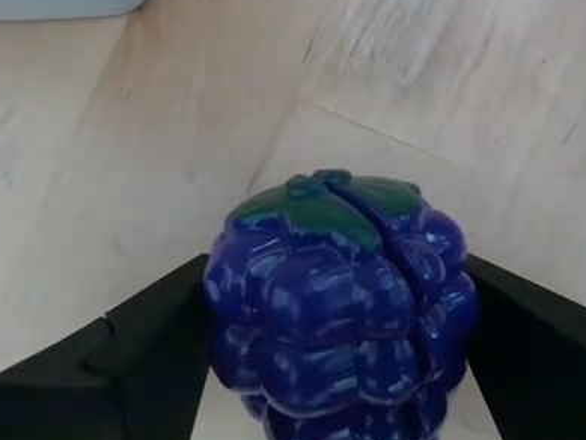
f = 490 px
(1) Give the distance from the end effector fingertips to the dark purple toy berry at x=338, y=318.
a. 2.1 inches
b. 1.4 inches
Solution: b.
